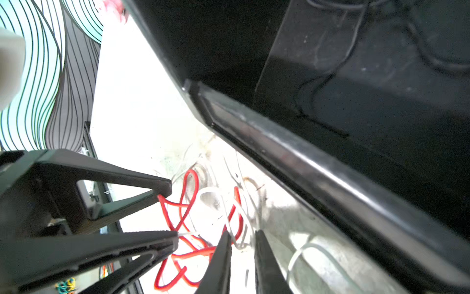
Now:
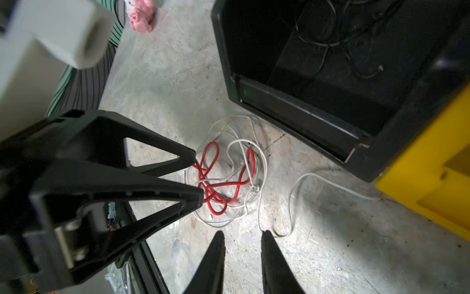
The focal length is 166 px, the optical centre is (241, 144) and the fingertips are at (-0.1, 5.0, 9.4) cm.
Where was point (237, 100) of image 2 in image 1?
[204, 121]
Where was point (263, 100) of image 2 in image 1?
[243, 128]
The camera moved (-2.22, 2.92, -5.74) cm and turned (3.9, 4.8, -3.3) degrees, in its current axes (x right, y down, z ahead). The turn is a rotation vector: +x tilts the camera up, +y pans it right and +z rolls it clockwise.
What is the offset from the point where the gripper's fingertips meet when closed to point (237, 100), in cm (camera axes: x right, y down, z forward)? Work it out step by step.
In image 1: (204, 121)
Lens distortion: small
Without the rotation = (204, 121) rotated by (-3.9, -4.8, 3.3) degrees = (191, 130)
Disparity in x = 191 - 237 = -46 px
Pixels from centre = 191 - 241 = -50 px
Depth = (focal length * move right - pixels from centre * move ahead) / disparity = (166 * (-2.22) - (-50) * (-5.74)) / (-46) = (-368.52 - 287) / (-46) = -655.52 / (-46) = 14.3 cm
Right of the camera ~ -0.3 cm
Down from the camera ~ -3.6 cm
Offset = (right, down, depth) - fingertips = (-0.3, -3.6, 14.3) - (-0.1, 5.0, 9.4) = (-0.2, -8.6, 4.9) cm
Between the fingers? no
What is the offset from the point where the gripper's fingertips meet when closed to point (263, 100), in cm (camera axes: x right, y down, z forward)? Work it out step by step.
In image 1: (243, 128)
Lens distortion: small
Without the rotation = (243, 128) rotated by (-3.9, -4.8, 3.3) degrees = (230, 139)
Disparity in y = 139 - 100 = 39 px
Pixels from centre = 139 - 144 = -5 px
Depth = (focal length * move down - pixels from centre * move ahead) / disparity = (166 * 2.92 - (-5) * (-5.74)) / 39 = (484.72 - 28.7) / 39 = 456.02 / 39 = 11.7 cm
Right of the camera ~ 1.6 cm
Down from the camera ~ -2.9 cm
Offset = (right, down, depth) - fingertips = (1.6, -2.9, 11.7) - (-0.1, 5.0, 9.4) = (1.7, -7.9, 2.3) cm
Between the fingers? no
